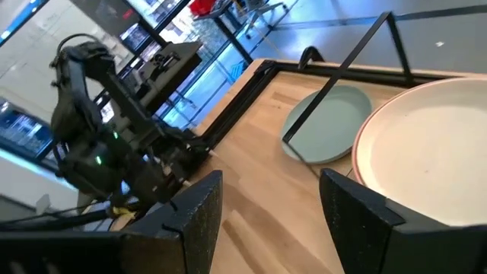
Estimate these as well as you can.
(1) Is the gripper currently to the right of the sage green plate @ x=322, y=141, so that it must move left?
Solution: No
(2) Can you tell me the distance from the gripper's fingers to the white plate @ x=420, y=151?
Solution: Something like 29.1 cm.
(3) Robot, how far forward along the gripper's axis is the sage green plate @ x=322, y=141 from your fingertips?
Solution: Looks like 35.0 cm.
